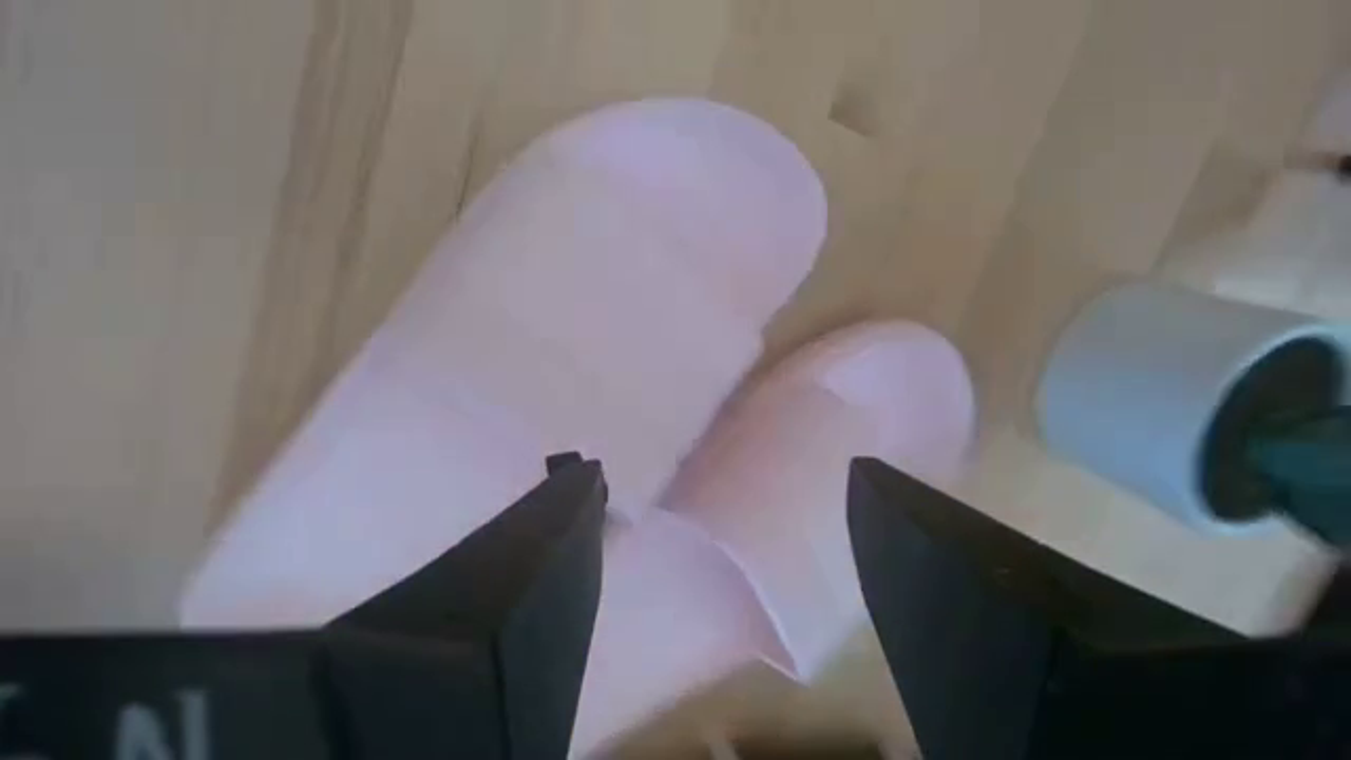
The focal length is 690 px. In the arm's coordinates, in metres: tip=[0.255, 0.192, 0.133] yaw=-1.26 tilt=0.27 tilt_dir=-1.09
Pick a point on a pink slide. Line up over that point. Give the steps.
Pink slide: pixel (564, 340)
Going straight down, the gripper lands at: (596, 308)
Error right in the picture ≈ -0.012 m
Error up in the picture ≈ -0.011 m
Picture right, in the arm's axes = (cos(yaw), sin(yaw)) = (cos(-1.26), sin(-1.26)) = (0.306, -0.952)
Picture up, in the arm's axes = (-sin(yaw), cos(yaw)) = (0.952, 0.306)
Move = error right × picture right + error up × picture up = -0.012 × (0.306, -0.952) + (-0.011) × (0.952, 0.306) = (-0.014, 0.008) m
Goal = tip + move = (0.255, 0.192) + (-0.014, 0.008) = (0.241, 0.200) m
Length of the move = √((-0.014)² + 0.008²) = 0.016 m
Lined up before moving (within 0.02 m)? 0.016 < 0.02, so yes
